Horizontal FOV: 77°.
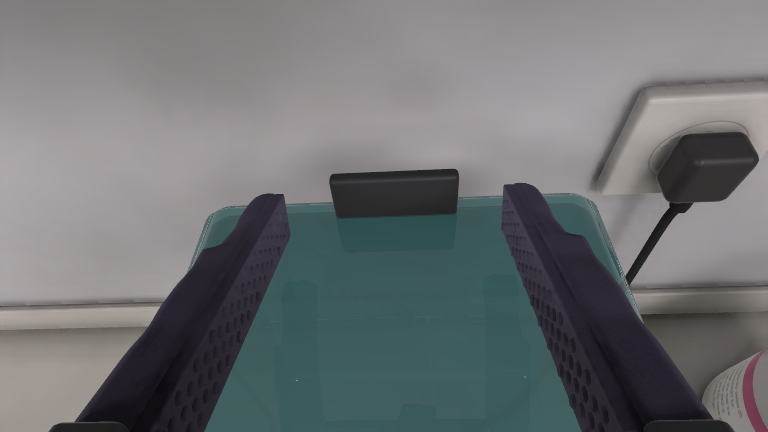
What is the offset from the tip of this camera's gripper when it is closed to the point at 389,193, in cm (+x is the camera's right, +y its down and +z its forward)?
(-0.1, -0.7, 2.0)

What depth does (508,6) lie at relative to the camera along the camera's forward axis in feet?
0.700

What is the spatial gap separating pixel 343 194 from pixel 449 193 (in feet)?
0.135

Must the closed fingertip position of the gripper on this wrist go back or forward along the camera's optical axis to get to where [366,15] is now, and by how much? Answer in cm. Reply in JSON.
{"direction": "forward", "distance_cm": 4.9}

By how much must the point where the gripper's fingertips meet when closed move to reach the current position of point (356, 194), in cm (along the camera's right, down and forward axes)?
(-1.4, -0.7, 2.0)

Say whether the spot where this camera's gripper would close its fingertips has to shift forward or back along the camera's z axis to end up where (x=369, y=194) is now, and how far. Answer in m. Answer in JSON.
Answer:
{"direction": "forward", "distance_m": 0.020}

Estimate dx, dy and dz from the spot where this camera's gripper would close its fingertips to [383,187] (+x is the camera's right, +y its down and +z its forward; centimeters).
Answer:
(-0.3, -0.9, 1.7)

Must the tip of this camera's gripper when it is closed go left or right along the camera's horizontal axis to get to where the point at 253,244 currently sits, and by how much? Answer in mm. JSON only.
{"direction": "left", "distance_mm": 40}

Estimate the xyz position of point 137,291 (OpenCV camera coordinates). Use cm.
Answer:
(-23.8, 7.3, 46.5)

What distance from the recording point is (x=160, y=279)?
0.443m

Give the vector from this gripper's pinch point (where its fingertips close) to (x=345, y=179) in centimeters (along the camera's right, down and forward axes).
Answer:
(-1.8, -1.2, 1.6)

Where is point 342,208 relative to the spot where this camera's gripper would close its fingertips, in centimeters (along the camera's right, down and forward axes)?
(-2.0, -0.1, 2.6)

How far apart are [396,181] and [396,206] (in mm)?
13

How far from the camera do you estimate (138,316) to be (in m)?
0.495

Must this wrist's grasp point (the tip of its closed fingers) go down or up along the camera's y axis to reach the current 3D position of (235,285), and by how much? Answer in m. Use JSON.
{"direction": "down", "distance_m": 0.019}

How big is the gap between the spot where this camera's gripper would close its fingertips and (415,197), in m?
0.023

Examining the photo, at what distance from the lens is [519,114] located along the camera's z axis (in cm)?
26.8

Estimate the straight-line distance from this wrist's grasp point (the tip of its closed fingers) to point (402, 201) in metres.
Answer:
0.023

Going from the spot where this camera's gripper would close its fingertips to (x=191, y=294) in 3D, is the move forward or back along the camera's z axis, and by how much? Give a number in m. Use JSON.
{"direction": "back", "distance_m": 0.056}

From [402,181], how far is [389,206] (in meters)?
0.014
